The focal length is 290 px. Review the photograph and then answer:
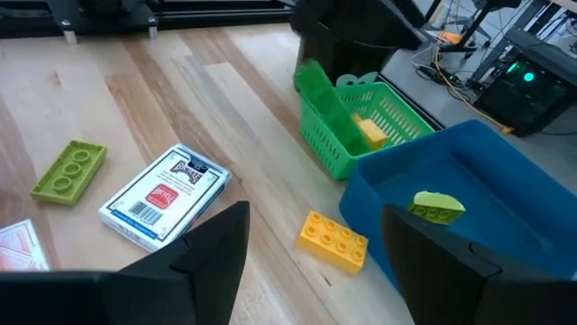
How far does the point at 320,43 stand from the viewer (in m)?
0.375

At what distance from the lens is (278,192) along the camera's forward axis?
32.0 cm

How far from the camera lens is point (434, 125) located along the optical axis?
0.469 m

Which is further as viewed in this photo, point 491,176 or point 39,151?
point 491,176

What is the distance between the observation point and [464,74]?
9.650ft

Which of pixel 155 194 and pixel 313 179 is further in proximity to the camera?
pixel 313 179

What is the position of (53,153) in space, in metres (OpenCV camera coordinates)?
(-0.227, -0.009, 0.280)

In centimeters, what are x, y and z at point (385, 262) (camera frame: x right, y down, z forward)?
(9.3, 9.5, 28.2)

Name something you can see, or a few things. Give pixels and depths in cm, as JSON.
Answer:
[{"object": "yellow brick", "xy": [370, 131], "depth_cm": 37.8}, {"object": "green brick", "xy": [320, 94], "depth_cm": 34.2}]

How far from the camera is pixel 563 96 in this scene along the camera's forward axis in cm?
201.1

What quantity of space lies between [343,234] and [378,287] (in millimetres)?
60

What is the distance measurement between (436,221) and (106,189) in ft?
1.159

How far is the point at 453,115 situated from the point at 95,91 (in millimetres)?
2611

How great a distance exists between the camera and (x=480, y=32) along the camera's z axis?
10.525 ft

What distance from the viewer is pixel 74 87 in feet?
1.119

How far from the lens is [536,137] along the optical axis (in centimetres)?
235.0

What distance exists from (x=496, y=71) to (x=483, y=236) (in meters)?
2.851

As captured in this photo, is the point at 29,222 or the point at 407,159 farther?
the point at 407,159
